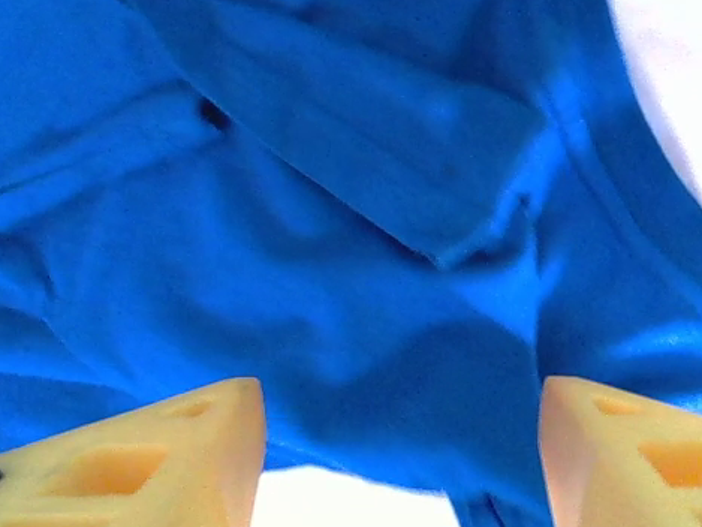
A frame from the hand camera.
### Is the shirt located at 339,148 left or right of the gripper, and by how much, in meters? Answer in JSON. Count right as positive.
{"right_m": -0.018}

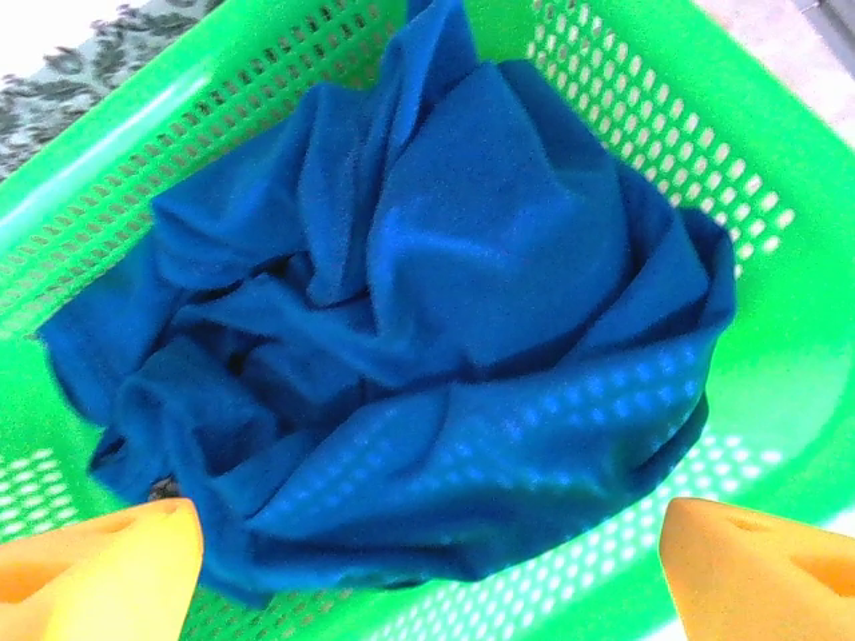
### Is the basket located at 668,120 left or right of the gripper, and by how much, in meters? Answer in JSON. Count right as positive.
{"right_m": 0.085}

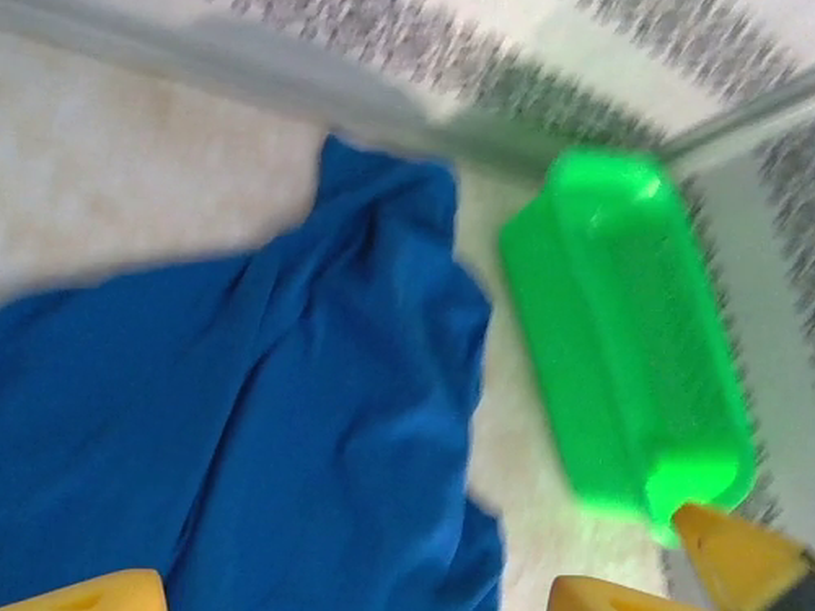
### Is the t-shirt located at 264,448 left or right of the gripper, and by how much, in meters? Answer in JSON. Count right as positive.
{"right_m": -0.060}

